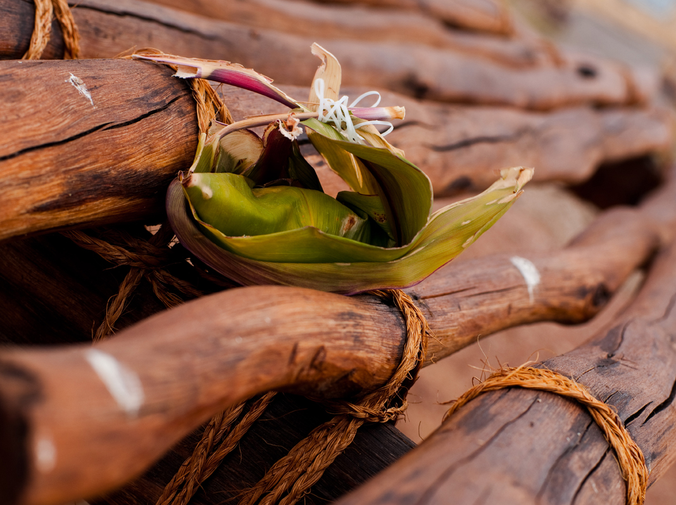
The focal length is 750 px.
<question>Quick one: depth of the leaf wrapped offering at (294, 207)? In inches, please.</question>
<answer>Relative to the camera, the leaf wrapped offering at (294, 207) sits at a depth of 16.6 inches.</answer>
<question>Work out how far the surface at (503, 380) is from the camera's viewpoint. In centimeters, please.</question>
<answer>The estimated depth of the surface at (503, 380) from the camera is 43.2 centimeters.</answer>
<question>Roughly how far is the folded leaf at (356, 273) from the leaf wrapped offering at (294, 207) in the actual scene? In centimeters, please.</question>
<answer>In the real scene, the folded leaf at (356, 273) and the leaf wrapped offering at (294, 207) are separated by 5.2 centimeters, point to point.</answer>
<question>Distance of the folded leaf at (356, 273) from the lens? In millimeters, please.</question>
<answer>Looking through the camera, the folded leaf at (356, 273) is about 411 millimeters away.</answer>
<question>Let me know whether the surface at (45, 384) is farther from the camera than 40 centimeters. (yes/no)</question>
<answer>No.</answer>
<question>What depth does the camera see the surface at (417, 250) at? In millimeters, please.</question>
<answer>The surface at (417, 250) appears at a camera distance of 409 millimeters.</answer>
